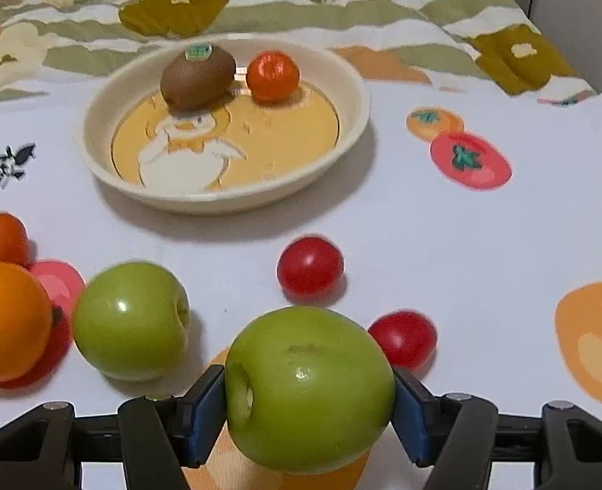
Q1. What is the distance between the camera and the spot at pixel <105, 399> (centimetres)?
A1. 19.9 centimetres

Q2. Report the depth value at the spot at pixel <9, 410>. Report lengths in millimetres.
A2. 191 millimetres

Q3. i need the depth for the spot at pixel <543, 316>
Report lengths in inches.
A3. 9.0 inches

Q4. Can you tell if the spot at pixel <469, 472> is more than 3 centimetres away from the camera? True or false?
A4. true

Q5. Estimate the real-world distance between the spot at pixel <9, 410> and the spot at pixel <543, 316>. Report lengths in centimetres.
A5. 28.2 centimetres

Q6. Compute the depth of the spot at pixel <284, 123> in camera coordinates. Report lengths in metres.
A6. 0.320 metres

